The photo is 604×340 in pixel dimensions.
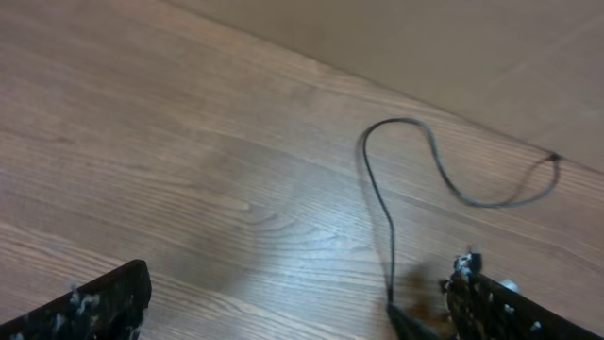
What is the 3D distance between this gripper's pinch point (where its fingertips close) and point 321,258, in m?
0.35

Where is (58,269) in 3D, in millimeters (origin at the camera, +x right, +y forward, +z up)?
(-307, 380, -124)

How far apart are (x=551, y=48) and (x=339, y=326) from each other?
429 mm

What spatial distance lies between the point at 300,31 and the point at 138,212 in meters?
0.34

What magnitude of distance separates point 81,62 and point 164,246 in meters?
0.29

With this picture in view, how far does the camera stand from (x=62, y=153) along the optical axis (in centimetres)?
41.0

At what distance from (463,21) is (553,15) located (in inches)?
3.26

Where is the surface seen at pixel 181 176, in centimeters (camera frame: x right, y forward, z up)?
(-16.9, 42.8, -0.8)

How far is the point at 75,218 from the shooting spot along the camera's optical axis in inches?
15.56

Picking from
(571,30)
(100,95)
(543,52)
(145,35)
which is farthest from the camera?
(145,35)

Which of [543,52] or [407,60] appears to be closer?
[543,52]

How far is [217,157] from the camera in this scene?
44.2cm

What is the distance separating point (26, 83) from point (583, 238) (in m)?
0.89

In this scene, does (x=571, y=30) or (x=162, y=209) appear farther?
(x=162, y=209)

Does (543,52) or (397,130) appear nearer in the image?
(543,52)

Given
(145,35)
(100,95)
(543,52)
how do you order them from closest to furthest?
(543,52) → (100,95) → (145,35)

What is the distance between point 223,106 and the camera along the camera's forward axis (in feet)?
1.51

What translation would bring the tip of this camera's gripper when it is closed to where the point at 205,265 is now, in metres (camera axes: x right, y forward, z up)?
(-0.129, 0.312, -0.093)

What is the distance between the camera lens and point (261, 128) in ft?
1.51

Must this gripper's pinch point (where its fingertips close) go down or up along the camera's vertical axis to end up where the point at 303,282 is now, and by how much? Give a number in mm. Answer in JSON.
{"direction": "down", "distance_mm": 121}

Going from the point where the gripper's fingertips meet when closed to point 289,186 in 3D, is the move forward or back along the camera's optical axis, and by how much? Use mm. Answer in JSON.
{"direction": "forward", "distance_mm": 353}

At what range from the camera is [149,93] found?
447mm

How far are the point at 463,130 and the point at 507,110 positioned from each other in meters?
0.07

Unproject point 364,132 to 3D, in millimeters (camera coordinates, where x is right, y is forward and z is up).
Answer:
(98, 486, 60)

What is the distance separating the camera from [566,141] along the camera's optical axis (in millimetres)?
488

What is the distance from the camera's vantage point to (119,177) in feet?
1.36

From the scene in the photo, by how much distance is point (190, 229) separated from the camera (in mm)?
414
